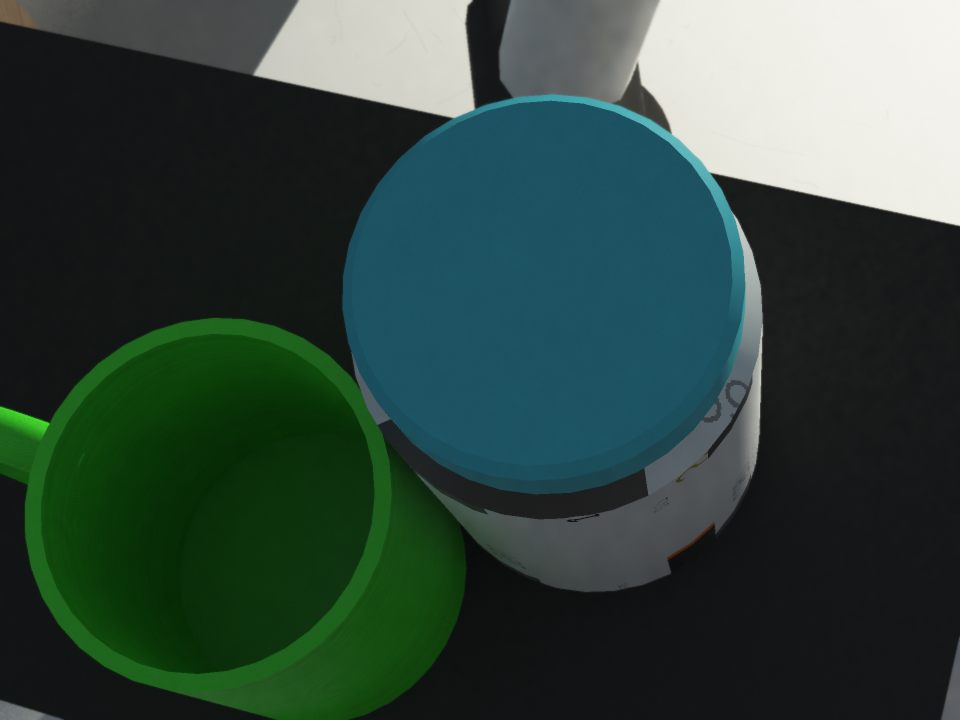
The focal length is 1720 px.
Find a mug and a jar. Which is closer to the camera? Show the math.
Mug: pixel (236, 525), depth: about 38.3 cm
Jar: pixel (562, 337), depth: about 27.1 cm
Compare the depths: 27.1 < 38.3
Closer to the camera: jar
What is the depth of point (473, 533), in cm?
34.1
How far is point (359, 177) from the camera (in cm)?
40.6
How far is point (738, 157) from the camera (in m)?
1.04
